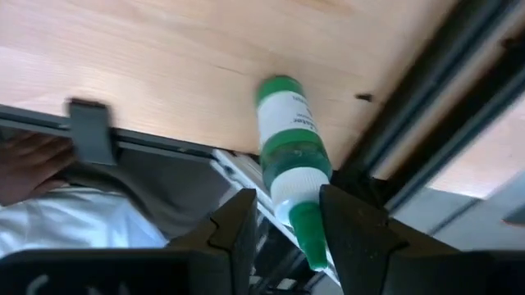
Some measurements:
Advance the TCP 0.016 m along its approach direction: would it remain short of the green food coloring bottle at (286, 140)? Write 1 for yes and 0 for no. 1
